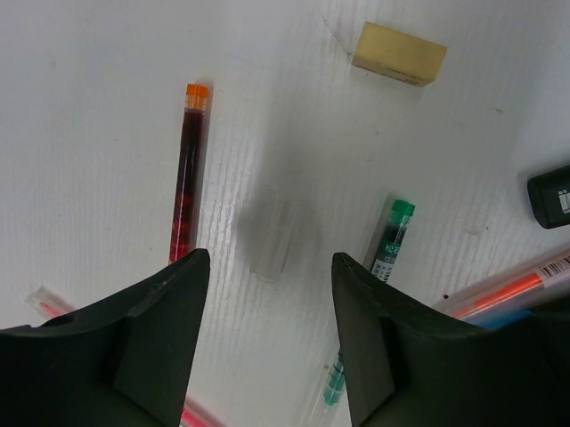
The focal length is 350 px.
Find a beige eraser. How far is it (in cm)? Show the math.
Location: (388, 52)
Edge pixels: (358, 42), (439, 68)
Size in pixels = sqrt((439 - 358)^2 + (68 - 42)^2) = 85 px
Physical size ≈ 3.2 cm
Distance from the camera = focal length * physical size / size in pixels = 350 * 3.2 / 85 = 13.2 cm
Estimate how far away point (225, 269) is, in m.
0.18
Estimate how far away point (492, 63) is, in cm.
14.3
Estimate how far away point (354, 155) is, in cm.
15.8
